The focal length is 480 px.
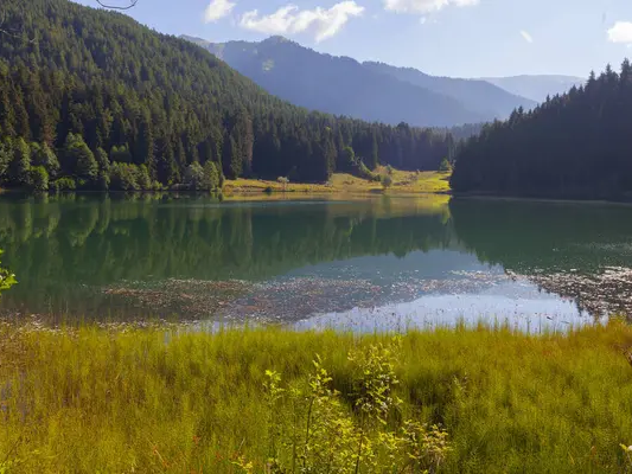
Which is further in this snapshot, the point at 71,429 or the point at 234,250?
the point at 234,250

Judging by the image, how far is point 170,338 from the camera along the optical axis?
1389cm

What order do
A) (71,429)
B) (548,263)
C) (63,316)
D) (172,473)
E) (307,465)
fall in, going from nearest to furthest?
(307,465), (172,473), (71,429), (63,316), (548,263)

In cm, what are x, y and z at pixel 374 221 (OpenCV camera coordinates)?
(815, -223, 6733)

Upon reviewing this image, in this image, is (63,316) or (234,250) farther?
(234,250)

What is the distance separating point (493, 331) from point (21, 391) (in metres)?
12.3

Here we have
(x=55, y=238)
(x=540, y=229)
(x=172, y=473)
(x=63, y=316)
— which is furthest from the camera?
(x=540, y=229)

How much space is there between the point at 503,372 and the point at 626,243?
42637 mm

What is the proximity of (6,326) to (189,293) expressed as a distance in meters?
9.34

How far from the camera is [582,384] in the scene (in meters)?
8.98

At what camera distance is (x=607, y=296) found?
25.0 meters

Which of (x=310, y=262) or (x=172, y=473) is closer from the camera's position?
(x=172, y=473)

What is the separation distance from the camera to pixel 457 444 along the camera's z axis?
694 cm

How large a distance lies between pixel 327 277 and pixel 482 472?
930 inches

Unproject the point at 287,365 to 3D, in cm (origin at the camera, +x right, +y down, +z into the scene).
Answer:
(-64, 290, 1083)

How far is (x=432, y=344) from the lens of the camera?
12333mm

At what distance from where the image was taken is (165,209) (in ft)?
255

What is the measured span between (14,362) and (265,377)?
20.7 feet

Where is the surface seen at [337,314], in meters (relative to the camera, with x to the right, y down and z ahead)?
(0.94, 3.42, 21.12)

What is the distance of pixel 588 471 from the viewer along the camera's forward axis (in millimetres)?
6340

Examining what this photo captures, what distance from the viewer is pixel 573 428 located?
7393mm

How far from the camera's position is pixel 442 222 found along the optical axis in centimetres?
6695

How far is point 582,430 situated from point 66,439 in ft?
25.7
